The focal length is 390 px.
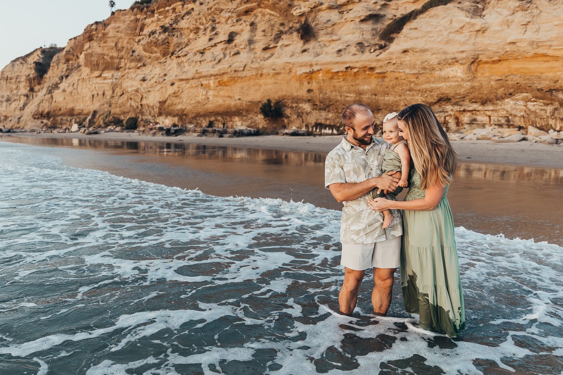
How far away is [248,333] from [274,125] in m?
28.7

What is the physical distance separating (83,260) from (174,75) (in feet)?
123

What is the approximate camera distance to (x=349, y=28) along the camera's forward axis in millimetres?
28812

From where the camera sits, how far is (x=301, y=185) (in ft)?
32.6

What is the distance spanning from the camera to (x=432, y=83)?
78.9 ft

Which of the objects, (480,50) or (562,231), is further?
(480,50)

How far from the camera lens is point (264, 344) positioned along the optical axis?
3.00m

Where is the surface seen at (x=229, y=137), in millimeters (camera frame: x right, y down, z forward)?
(-3991, -3800, 29906)

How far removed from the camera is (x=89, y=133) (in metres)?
43.1

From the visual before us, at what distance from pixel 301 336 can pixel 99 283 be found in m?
2.29

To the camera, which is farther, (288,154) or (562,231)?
(288,154)

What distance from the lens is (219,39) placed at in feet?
117

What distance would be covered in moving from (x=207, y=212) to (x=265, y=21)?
30.3 m

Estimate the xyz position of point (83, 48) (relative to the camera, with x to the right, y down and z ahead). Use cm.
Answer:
(-2863, -2018, 5675)

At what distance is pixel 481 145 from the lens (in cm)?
1759

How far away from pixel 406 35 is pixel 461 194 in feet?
65.4

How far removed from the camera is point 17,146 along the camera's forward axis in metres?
27.1

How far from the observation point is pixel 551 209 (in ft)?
22.8

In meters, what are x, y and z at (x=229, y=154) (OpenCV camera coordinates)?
(-2.47, -1.59, 18.78)

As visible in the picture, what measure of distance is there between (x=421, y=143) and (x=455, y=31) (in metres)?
24.4

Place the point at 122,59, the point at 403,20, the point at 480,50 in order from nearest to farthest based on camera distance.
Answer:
the point at 480,50, the point at 403,20, the point at 122,59

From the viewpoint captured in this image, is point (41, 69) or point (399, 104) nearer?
point (399, 104)

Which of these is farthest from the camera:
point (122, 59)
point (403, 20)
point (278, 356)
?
point (122, 59)
